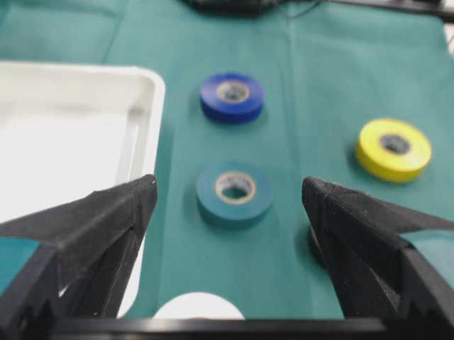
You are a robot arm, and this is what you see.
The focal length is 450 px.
### Let's figure out how wide the teal roll @ (234,189) is.
A: 2 inches
B: 3 inches
B

### Depth of the teal roll @ (234,189) from the viewer?
A: 5 inches
B: 17 inches
C: 9 inches
B

